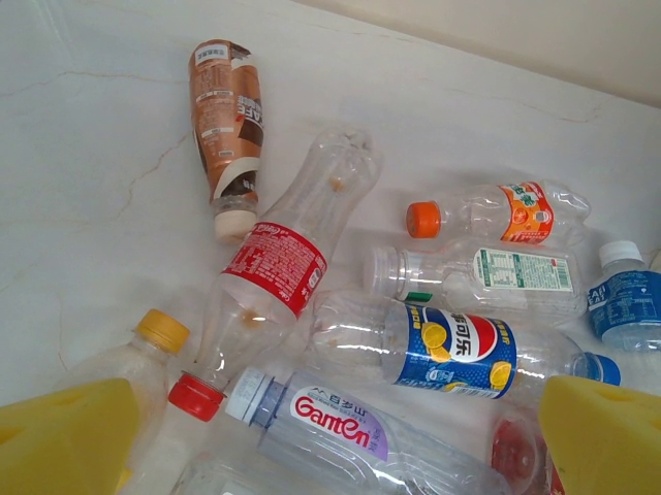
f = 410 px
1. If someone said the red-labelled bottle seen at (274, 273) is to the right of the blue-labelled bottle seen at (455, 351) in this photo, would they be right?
no
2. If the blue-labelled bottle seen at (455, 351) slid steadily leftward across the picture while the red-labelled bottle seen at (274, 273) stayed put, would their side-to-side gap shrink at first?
yes
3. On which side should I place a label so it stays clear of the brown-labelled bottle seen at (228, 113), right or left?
right
